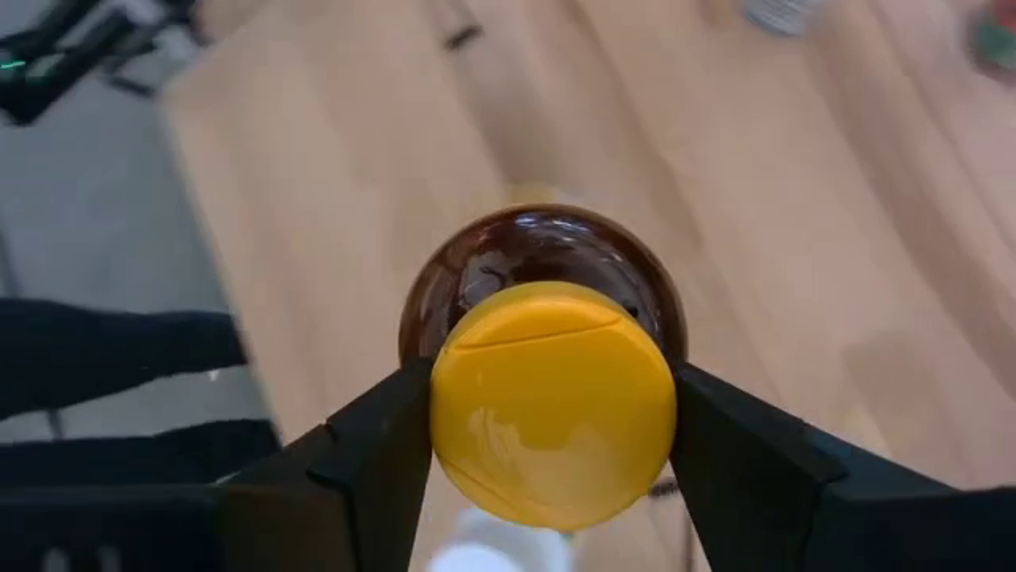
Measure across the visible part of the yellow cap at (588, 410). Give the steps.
Actual size ~ 4.4 cm
Edges: (433, 386), (676, 424)
Apparent size = sqrt((676 - 433)**2 + (424 - 386)**2) = 246 px
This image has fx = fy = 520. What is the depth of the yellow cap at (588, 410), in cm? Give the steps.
Depth = focal length * actual size / apparent size = 520 * 4.4 / 246 = 9.3 cm
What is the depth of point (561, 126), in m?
0.41
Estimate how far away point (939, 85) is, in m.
0.33
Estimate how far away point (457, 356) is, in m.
0.09
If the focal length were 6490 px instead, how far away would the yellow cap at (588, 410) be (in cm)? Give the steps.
Depth = focal length * actual size / apparent size = 6490 * 4.4 / 246 = 116.1 cm
